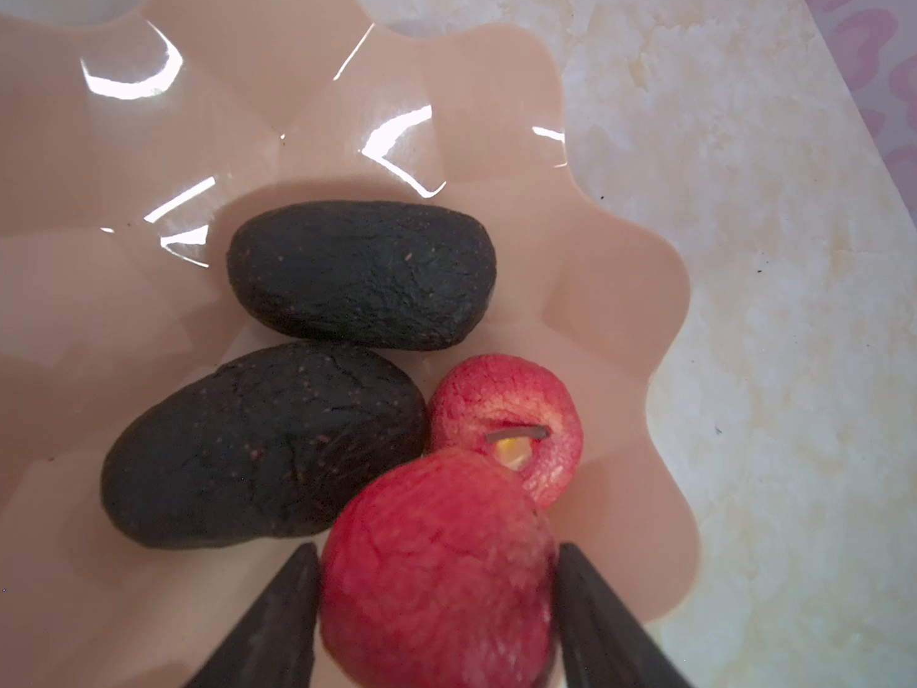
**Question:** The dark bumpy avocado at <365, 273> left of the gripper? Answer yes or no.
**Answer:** yes

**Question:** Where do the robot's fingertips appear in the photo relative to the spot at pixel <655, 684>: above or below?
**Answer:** above

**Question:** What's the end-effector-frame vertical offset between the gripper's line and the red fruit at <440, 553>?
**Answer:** up by 1.7 centimeters

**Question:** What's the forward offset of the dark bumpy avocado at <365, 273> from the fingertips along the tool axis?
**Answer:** 6.4 centimeters

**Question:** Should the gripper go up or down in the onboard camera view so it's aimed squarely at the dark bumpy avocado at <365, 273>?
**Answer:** up

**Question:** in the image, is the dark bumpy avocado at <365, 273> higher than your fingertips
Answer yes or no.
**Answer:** yes

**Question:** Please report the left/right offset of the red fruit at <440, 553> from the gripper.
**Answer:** right by 0.1 centimeters

